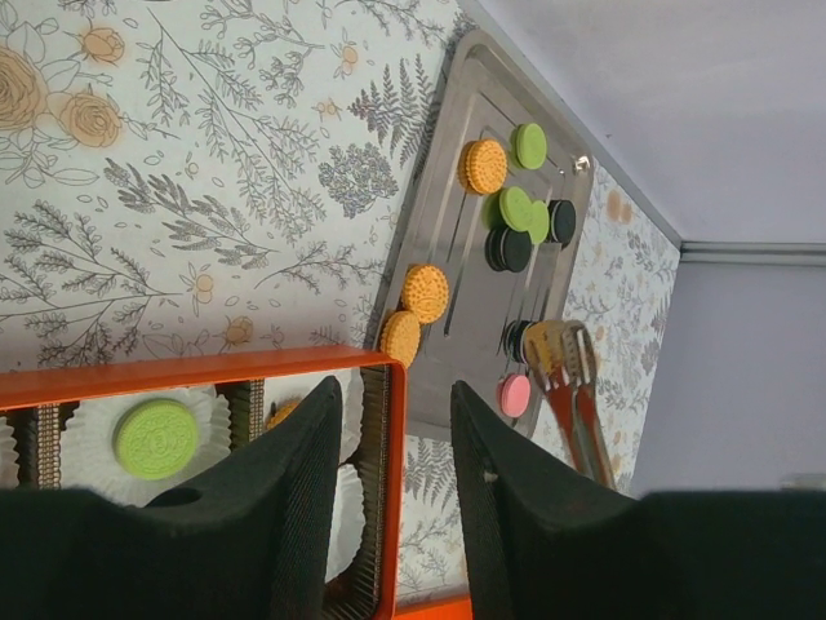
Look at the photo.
vector from the fingertips to the paper cup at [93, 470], camera axes (x right, y down, z forward), in centimeters?
[-16.5, 6.4, 14.5]
